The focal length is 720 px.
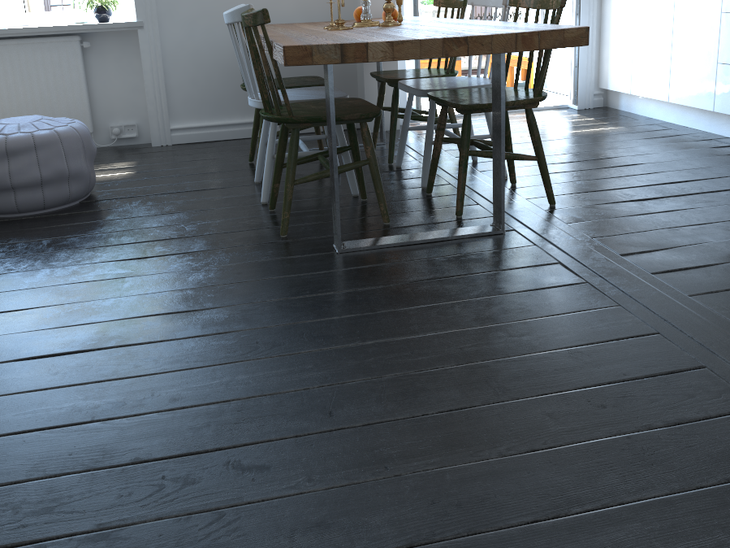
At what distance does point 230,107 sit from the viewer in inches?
175

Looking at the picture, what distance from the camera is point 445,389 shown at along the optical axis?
5.35ft

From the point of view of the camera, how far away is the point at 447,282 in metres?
2.19

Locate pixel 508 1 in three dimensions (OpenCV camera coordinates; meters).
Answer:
(0.63, -1.18, 2.99)

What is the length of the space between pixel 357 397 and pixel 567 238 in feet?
3.92

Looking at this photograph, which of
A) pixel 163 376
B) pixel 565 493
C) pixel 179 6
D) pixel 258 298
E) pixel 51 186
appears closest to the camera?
pixel 565 493

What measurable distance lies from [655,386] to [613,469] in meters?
0.33

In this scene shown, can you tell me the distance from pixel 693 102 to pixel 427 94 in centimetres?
197

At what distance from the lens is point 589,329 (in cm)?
186

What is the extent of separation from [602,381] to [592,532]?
1.57 feet

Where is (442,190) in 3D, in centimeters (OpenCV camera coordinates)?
(34, -37, 316)

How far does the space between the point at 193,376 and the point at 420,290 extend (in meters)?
0.73

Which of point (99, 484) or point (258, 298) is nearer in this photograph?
point (99, 484)

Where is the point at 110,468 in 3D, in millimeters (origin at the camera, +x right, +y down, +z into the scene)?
(-487, 369, 1421)

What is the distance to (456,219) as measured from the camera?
2764mm

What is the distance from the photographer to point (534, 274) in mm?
2223

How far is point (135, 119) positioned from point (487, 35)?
292 centimetres

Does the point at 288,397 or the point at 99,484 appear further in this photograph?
the point at 288,397

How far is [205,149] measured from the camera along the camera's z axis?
427 centimetres

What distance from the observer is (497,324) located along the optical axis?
191cm

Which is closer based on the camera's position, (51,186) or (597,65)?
(51,186)

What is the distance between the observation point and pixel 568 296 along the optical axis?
6.76ft

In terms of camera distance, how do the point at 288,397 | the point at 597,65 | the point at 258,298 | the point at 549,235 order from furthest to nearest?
the point at 597,65 > the point at 549,235 > the point at 258,298 > the point at 288,397
